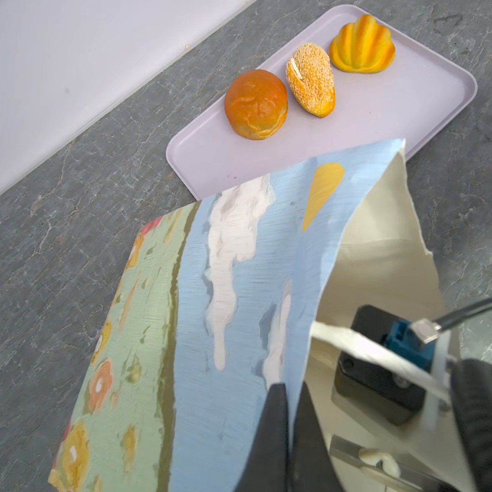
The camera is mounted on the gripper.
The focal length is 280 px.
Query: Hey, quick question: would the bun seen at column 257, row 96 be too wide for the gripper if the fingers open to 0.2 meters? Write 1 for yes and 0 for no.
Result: 0
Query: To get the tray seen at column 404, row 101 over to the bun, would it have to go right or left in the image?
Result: left
